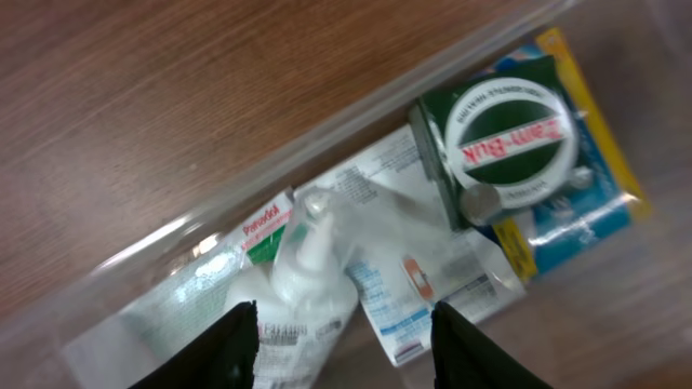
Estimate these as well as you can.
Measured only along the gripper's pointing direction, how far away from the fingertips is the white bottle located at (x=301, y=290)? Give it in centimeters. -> 5.3 centimeters
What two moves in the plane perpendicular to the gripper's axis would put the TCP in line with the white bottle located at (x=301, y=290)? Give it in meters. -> Left: 0.020 meters, down: 0.036 meters
